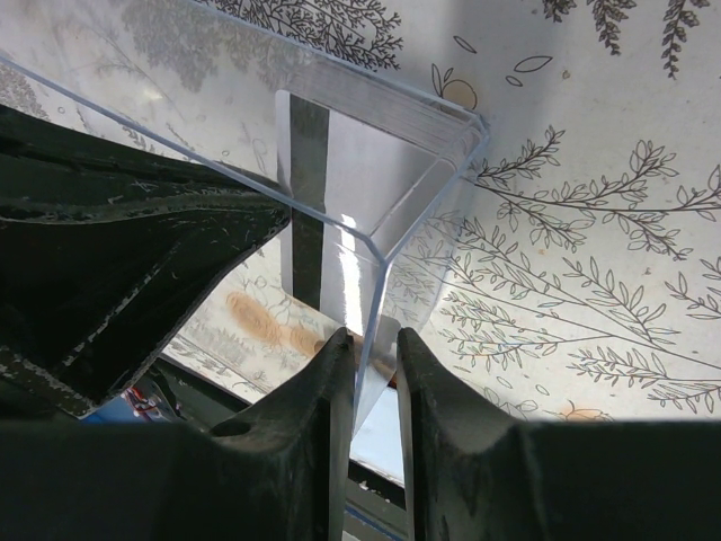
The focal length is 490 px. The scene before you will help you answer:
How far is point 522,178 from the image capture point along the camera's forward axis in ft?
0.45

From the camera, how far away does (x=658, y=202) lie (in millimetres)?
121

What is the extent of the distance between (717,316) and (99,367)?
0.551ft

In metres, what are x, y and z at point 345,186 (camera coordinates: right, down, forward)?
(-0.004, -0.024, 0.143)

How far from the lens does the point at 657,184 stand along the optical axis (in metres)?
0.12

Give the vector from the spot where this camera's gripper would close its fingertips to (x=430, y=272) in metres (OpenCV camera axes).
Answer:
(0.020, -0.019, 0.020)

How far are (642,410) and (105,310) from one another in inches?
6.84

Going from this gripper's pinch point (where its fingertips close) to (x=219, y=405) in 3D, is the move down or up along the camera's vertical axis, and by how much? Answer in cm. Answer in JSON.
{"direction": "down", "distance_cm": 9.6}

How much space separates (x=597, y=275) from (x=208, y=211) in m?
0.11

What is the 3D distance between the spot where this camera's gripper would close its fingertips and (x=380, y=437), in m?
0.16

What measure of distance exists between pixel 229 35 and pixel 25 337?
0.11m

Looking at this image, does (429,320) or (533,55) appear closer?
(533,55)

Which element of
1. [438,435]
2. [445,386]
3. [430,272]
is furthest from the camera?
[430,272]

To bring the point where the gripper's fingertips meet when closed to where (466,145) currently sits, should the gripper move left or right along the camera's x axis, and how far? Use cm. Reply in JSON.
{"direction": "right", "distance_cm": 2.4}

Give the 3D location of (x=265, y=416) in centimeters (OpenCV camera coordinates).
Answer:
(-1.6, 2.5, 8.3)

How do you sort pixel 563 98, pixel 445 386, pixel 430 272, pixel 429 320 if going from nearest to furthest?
pixel 445 386
pixel 563 98
pixel 430 272
pixel 429 320

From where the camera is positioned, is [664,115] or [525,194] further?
[525,194]

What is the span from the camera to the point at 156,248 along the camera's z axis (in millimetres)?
128

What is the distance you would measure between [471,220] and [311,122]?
2.31 inches

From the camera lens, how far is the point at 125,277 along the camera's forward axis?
4.95 inches

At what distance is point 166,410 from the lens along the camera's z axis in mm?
495

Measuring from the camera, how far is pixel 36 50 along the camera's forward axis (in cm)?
23.2

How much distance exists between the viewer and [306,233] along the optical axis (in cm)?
16.5

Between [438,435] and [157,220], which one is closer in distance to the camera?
[438,435]

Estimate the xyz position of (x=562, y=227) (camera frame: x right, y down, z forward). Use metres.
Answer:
(0.059, -0.013, 0.140)

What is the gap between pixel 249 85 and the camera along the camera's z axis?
17.2cm

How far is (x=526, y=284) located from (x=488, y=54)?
74mm
